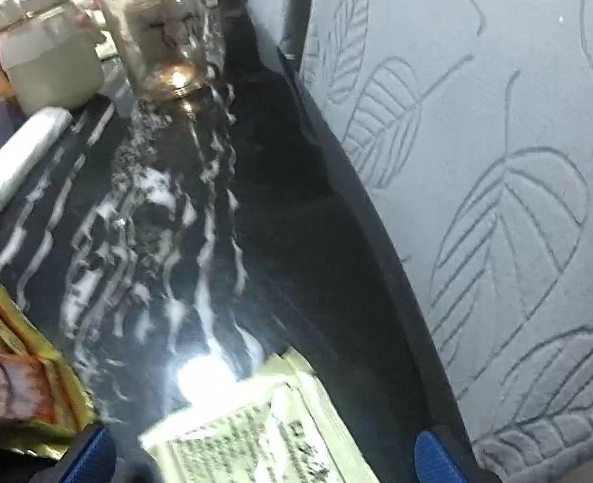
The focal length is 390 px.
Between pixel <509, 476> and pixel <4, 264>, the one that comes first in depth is pixel <509, 476>.
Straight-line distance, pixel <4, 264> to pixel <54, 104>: 21.1 cm.
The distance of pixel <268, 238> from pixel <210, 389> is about 7.7 cm.
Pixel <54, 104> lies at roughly 32.0 cm from the camera.
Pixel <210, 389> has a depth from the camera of 12.8 cm.
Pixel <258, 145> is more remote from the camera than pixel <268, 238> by 6.2 cm.
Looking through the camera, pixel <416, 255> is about 22.6 cm away.
